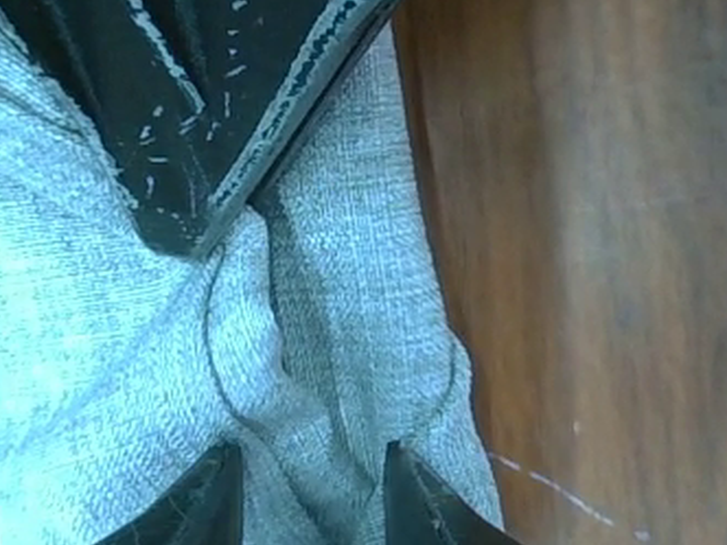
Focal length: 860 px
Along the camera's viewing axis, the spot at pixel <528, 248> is 156 mm out.
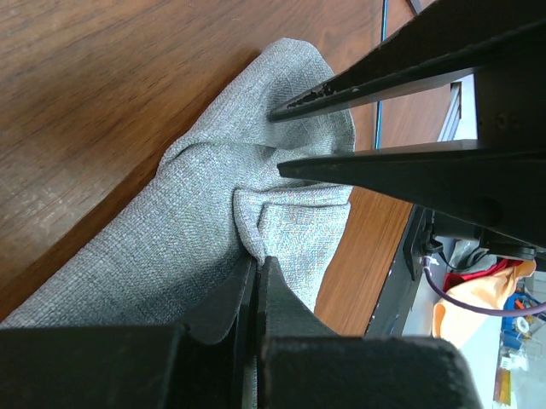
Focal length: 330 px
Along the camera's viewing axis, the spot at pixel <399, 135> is 349 mm out.
